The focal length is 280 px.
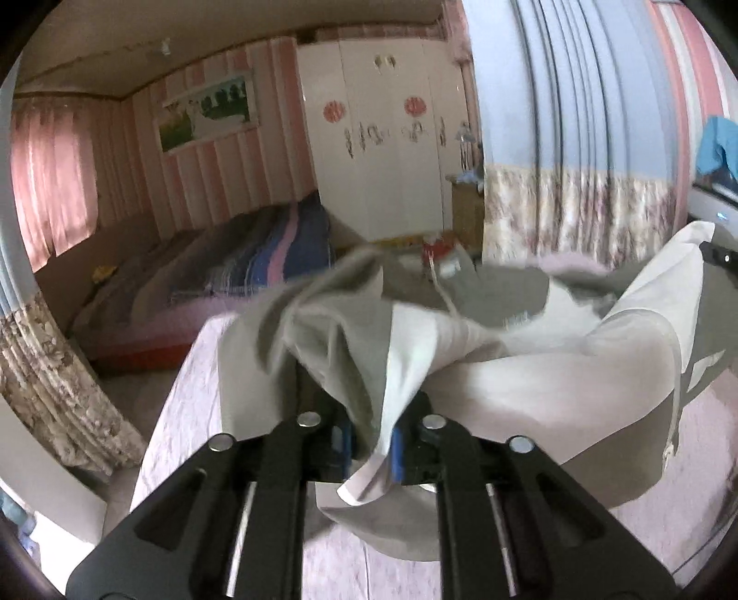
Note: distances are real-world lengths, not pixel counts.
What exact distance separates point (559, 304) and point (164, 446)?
68.2 centimetres

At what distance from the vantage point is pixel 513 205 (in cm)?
64.6

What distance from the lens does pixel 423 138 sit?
2.40m

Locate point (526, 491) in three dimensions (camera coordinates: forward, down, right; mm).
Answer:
(48, 46, 37)

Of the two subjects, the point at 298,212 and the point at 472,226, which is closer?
the point at 472,226

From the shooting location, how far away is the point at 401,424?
0.08 meters

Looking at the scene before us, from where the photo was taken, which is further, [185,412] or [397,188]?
[397,188]

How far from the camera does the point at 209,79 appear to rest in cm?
210.5

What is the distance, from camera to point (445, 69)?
2087mm

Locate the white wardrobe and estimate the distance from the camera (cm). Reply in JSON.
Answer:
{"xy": [383, 153], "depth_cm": 241.5}

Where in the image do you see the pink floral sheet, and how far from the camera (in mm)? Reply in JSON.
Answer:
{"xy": [185, 416], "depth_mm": 357}

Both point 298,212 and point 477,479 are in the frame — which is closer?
point 477,479

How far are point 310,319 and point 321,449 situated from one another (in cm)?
7.7

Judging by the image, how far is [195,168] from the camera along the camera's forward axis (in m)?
2.58

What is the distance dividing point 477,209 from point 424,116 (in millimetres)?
1236

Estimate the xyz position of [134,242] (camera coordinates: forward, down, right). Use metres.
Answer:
(2.319, -0.591, -2.598)

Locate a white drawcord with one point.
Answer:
[676,406]

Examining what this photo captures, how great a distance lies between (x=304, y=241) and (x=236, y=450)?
1667mm

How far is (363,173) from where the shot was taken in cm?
248.2

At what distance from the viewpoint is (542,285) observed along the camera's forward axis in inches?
18.17
